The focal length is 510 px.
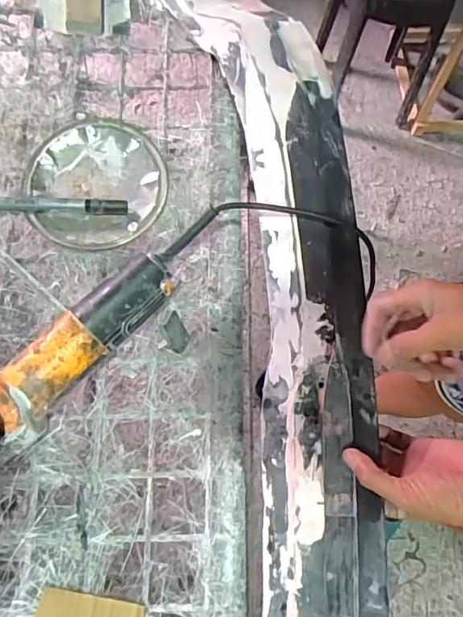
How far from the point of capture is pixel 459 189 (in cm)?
148.1

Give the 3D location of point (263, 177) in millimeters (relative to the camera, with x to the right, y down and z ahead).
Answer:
(34, -136, 520)

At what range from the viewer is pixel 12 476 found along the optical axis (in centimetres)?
49.0

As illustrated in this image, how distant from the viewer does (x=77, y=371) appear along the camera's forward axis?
0.463 m

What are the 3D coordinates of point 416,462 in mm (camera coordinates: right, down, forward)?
(165, 137, 447)

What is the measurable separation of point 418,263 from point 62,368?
3.840 ft

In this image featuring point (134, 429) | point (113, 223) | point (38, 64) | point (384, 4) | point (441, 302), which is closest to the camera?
point (441, 302)

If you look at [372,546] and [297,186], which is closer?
[372,546]

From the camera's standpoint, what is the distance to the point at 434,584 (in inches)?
43.89

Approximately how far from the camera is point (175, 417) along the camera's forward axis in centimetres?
49.4

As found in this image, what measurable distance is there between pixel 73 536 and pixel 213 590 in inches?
5.38

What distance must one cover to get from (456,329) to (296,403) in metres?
0.150

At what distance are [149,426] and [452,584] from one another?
3.204ft

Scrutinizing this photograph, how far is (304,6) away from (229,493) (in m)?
1.803

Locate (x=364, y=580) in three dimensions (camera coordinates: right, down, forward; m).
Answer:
(0.108, 0.219, 0.408)

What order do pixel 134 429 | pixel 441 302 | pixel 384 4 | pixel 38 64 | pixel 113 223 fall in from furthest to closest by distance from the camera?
pixel 384 4 > pixel 38 64 > pixel 113 223 > pixel 134 429 > pixel 441 302

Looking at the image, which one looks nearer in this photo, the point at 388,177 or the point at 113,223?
the point at 113,223

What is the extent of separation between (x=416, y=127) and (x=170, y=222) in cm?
123.8

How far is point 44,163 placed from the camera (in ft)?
1.850

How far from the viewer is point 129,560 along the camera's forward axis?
1.545ft

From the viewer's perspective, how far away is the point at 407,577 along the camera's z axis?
3.671 ft

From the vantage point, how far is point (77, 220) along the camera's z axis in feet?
1.815

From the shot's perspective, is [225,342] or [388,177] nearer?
[225,342]
